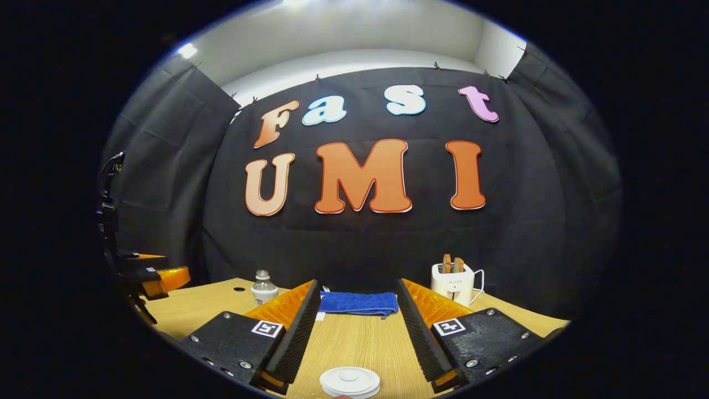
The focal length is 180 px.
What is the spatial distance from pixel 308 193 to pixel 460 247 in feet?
1.905

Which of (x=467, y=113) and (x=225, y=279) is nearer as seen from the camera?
(x=467, y=113)

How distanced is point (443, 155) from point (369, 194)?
1.003 ft

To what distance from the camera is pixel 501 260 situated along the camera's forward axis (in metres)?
0.437

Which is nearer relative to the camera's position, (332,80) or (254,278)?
(254,278)

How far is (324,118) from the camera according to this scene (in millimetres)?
707

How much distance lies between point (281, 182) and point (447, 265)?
2.221 feet

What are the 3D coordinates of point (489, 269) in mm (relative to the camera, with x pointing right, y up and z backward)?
(471, -263, -451)

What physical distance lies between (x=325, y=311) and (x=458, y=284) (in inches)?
15.10

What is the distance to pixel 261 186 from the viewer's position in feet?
2.265

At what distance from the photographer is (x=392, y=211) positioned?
21.92 inches

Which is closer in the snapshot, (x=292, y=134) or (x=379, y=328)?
(x=379, y=328)

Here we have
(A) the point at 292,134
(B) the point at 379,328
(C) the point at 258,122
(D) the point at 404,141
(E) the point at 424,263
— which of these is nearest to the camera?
(B) the point at 379,328

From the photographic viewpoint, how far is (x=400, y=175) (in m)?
0.568

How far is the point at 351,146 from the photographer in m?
0.637

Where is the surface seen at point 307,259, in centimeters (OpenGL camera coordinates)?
(-17.9, -23.1, -60.1)

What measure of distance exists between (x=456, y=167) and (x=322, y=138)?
532mm

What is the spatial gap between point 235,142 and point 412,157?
975 mm

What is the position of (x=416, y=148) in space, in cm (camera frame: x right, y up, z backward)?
(21.6, 22.2, -57.3)

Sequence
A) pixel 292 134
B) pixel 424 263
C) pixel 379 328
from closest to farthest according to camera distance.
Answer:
pixel 379 328, pixel 424 263, pixel 292 134

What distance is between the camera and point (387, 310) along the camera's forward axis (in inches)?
16.97

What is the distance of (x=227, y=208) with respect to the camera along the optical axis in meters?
0.708

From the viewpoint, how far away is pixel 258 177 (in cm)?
70.2
